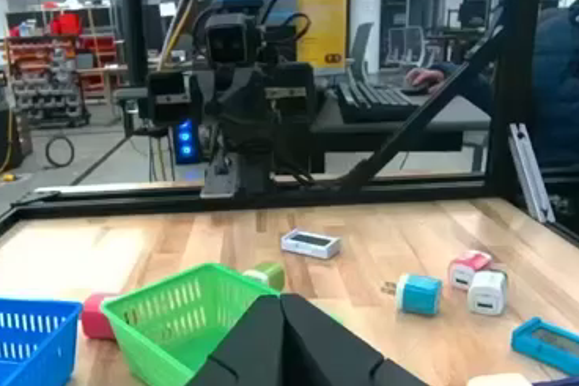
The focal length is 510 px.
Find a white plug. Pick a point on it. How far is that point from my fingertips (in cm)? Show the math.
Where the fingertips would meet: pixel (281, 312), depth: about 11.0 cm
White plug: pixel (490, 284), depth: about 44.3 cm
Ahead = object depth - fingertip depth = 44.3 - 11.0 = 33.3 cm
Right of the fingertips: about 21.3 cm
Down from the fingertips: about 3.4 cm
Distance = sqrt(ahead^2 + right^2 + down^2) = sqrt(33.3^2 + 21.3^2 + 3.4^2) = 39.7 cm
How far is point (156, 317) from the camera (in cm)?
40.5
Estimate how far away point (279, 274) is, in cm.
48.9
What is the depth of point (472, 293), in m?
0.449
